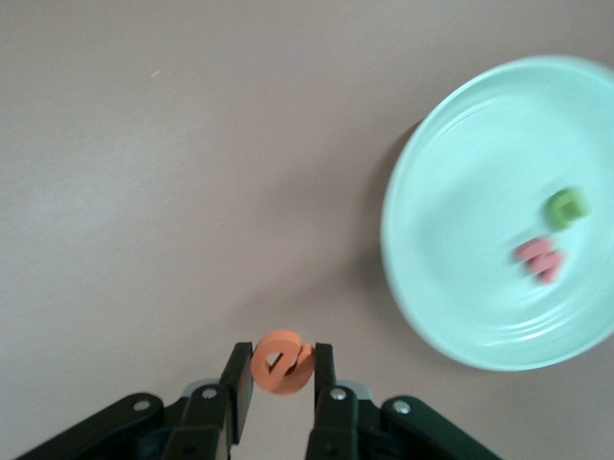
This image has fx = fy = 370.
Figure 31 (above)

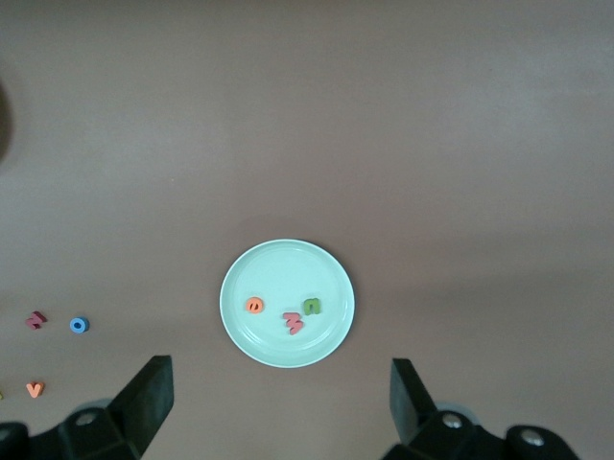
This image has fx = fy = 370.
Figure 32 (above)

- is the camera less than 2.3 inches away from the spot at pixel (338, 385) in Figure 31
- No.
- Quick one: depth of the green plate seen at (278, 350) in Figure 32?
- 22.6 inches.
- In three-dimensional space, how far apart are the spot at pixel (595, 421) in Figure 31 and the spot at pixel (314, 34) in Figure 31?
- 14.0 inches.
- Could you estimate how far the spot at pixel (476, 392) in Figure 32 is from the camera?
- 22.8 inches.
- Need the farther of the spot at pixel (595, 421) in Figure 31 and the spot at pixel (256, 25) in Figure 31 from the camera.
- The spot at pixel (595, 421) in Figure 31.
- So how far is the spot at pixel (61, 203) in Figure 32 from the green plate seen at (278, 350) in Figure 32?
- 15.7 inches.
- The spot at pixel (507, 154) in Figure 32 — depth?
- 20.7 inches.
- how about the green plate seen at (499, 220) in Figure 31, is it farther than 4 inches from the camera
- Yes.
